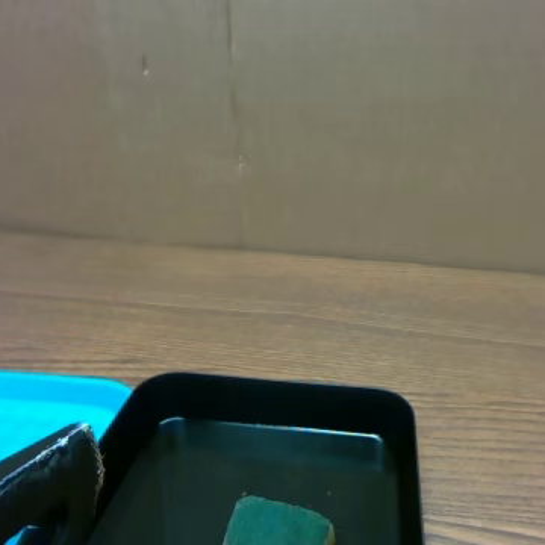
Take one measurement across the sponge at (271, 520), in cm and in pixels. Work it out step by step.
Real span ≈ 5.1 cm
Endpoints: (229, 520), (327, 520)
Apparent span = 327 - 229 = 98 px
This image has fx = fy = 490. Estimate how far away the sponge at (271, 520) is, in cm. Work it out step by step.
Distance from the camera = focal length * real span / apparent span = 490 * 5.1 / 98 = 25.5 cm
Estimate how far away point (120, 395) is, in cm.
36.2
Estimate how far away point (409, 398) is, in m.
0.392
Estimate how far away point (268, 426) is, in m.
0.349
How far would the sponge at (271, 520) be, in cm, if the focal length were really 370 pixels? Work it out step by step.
Distance from the camera = focal length * real span / apparent span = 370 * 5.1 / 98 = 19.3 cm
